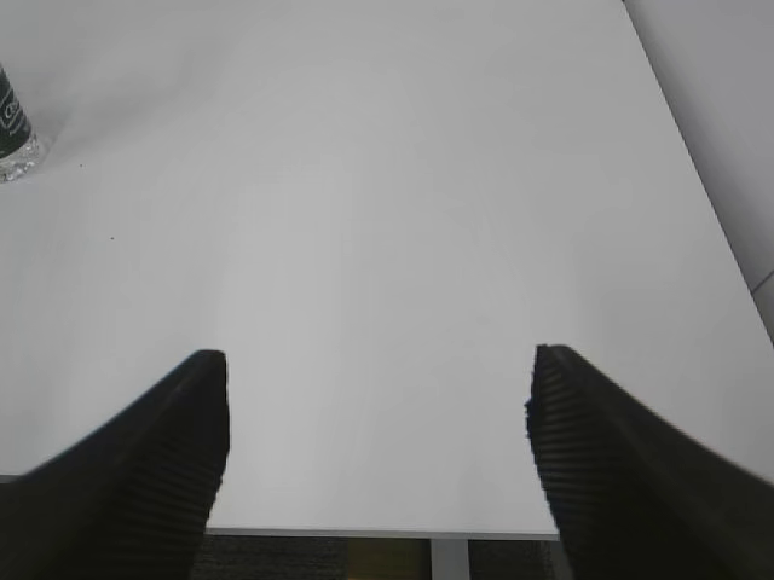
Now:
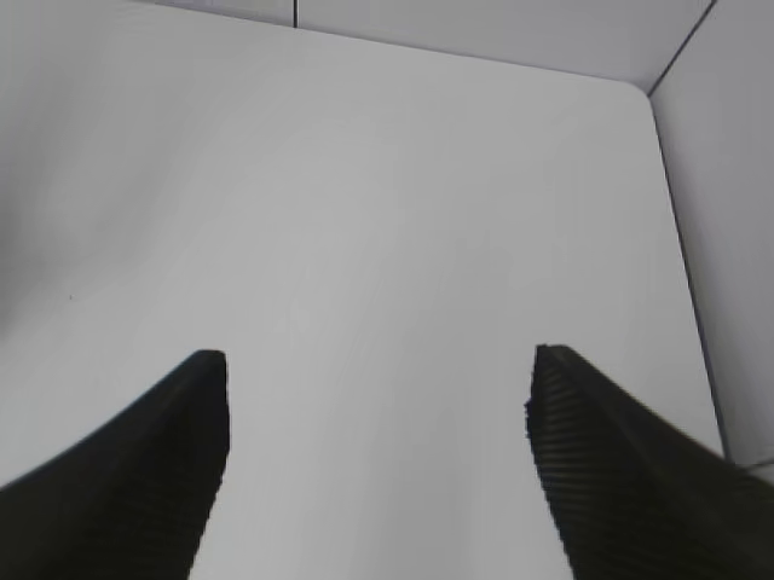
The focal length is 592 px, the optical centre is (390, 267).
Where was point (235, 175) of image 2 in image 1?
[233, 70]
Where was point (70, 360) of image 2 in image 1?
[87, 213]
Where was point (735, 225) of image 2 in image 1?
[708, 72]
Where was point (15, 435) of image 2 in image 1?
[35, 273]
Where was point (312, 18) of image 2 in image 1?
out of view
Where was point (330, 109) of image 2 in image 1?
[318, 21]
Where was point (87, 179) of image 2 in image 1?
[93, 77]
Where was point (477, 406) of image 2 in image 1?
[490, 234]
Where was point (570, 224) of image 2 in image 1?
[555, 95]
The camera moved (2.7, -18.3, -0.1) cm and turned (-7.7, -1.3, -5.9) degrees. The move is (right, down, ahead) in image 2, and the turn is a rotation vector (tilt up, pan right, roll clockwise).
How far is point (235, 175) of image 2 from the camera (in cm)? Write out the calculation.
Same point in image 1: (233, 70)
Lens distortion: small
Without the rotation = (233, 70) rotated by (7.7, 1.3, 5.9) degrees = (265, -37)
Disparity in y = -37 - 175 = -212 px
Pixels from centre = -37 - 267 = -304 px
Depth = (focal length × move down - pixels from centre × move ahead) / disparity = (592 × (-18.3) - (-304) × (-0.1)) / (-212) = (-10833.6 - 30.4) / (-212) = -10864 / (-212) = 51.2 cm
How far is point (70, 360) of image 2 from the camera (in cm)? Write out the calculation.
Same point in image 1: (87, 213)
Lens distortion: small
Without the rotation = (87, 213) rotated by (7.7, 1.3, 5.9) degrees = (108, 102)
Disparity in y = 102 - 360 = -258 px
Pixels from centre = 102 - 267 = -165 px
Depth = (focal length × move down - pixels from centre × move ahead) / disparity = (592 × (-18.3) - (-165) × (-0.1)) / (-258) = (-10833.6 - 16.5) / (-258) = -10850.1 / (-258) = 42.1 cm
